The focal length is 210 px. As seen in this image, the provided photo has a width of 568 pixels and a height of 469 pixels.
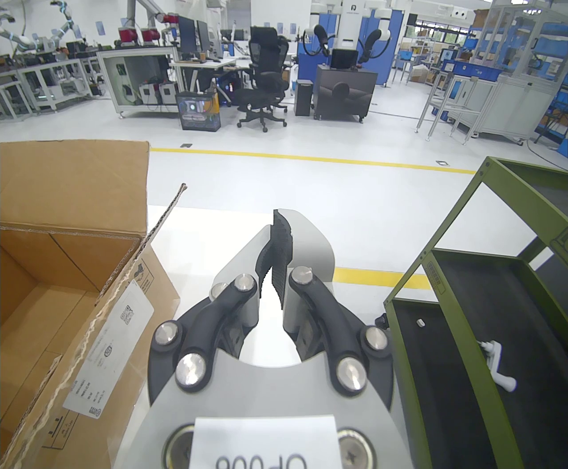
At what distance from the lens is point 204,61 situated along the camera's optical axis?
2756 millimetres

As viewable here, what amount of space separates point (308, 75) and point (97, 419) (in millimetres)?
4710

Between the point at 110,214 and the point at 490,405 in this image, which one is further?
the point at 490,405

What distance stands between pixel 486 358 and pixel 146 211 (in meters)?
0.785

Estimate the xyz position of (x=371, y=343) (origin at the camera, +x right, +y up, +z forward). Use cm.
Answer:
(3.1, -3.7, 6.6)

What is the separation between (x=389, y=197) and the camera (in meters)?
1.813

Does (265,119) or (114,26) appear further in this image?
(114,26)

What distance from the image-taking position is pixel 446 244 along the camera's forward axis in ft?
4.672

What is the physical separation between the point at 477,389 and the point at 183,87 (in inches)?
149.28

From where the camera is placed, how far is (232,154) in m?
2.276

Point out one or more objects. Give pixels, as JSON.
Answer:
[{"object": "olive-green metal cart", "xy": [426, 275]}]

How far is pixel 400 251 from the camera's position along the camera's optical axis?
136.9cm

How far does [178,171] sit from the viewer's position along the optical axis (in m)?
1.978

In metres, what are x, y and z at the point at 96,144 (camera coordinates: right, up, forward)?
(-0.228, 0.109, 0.260)

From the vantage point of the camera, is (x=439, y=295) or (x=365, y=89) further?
(x=365, y=89)

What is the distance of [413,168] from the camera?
2.210 metres

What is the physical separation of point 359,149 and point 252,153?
1.288 m

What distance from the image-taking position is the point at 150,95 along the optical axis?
293.6cm
